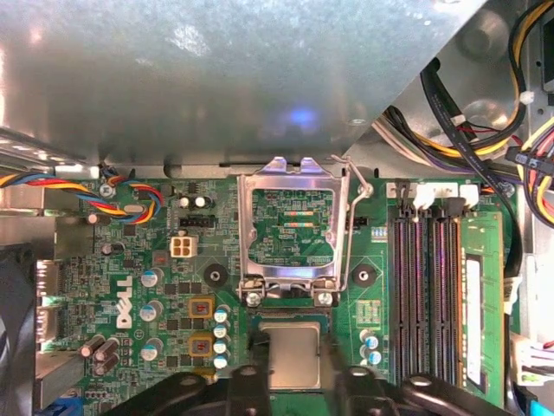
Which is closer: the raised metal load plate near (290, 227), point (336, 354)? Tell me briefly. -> Point (336, 354), by the look of it.
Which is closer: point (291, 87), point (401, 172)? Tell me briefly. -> Point (291, 87), by the look of it.
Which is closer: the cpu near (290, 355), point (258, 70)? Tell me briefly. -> Point (258, 70), by the look of it.
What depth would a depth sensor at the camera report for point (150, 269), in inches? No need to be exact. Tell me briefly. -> I'd say 7 in.
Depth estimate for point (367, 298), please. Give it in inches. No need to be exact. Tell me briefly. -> I'd say 7 in.
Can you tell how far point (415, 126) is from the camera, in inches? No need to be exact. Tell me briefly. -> That's 7 in.
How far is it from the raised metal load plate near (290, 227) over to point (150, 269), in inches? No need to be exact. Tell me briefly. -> Roughly 3 in in a straight line.
